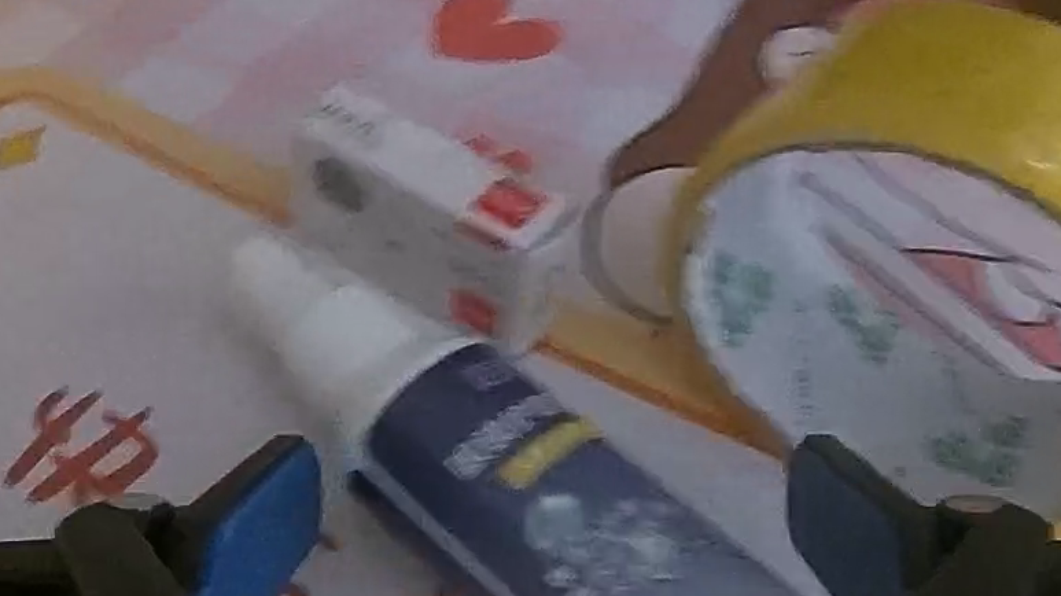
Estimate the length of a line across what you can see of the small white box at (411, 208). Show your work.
Actual size ≈ 5.7 cm
Endpoints: (293, 139), (555, 294)
Apparent size = √((555 − 293)² + (294 − 139)²) = 304 px
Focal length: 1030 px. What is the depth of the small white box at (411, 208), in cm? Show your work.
Depth = focal length × actual size / apparent size = 1030 × 5.7 / 304 = 19.3 cm
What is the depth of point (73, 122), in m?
0.224
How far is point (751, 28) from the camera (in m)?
0.274
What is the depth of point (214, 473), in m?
0.167
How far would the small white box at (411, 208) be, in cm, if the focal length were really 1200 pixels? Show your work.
Depth = focal length × actual size / apparent size = 1200 × 5.7 / 304 = 22.5 cm
